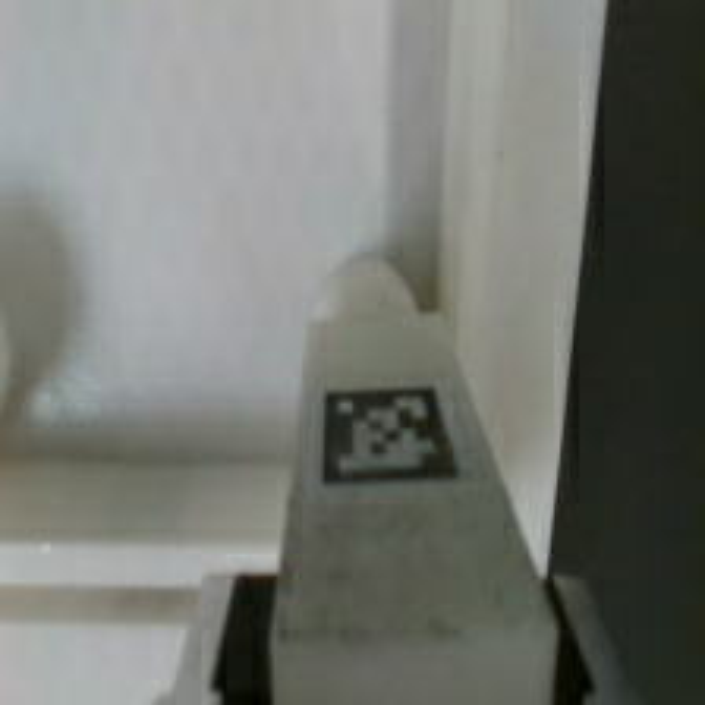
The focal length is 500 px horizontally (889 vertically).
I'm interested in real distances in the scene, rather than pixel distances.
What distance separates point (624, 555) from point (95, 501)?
0.511 feet

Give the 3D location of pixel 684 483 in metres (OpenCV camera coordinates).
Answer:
(0.102, 0.024, 0.156)

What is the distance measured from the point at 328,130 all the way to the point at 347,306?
0.087 ft

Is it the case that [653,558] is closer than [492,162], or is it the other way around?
[492,162]

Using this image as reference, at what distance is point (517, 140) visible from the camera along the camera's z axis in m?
0.105

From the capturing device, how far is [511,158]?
10.5cm

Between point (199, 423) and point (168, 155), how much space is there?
0.134 ft

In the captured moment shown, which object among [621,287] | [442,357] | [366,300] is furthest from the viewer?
[621,287]

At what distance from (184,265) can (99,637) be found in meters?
0.055

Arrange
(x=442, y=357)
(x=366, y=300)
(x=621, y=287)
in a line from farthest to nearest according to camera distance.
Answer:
(x=621, y=287)
(x=366, y=300)
(x=442, y=357)

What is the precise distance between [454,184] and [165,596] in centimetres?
8.8

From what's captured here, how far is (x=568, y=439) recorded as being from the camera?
0.151m

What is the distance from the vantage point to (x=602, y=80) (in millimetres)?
132

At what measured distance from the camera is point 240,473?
13.6 cm

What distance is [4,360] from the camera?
0.129 m

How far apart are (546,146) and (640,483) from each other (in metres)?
0.084

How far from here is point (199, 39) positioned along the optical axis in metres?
0.121

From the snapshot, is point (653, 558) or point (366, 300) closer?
point (366, 300)

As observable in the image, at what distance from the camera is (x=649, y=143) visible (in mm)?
135

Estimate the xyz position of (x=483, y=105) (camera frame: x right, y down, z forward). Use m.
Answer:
(0.026, -0.028, 0.104)

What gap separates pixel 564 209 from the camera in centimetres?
10.8

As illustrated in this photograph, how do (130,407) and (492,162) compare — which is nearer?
(492,162)

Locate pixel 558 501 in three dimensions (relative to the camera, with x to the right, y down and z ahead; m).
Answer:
(0.062, 0.027, 0.155)
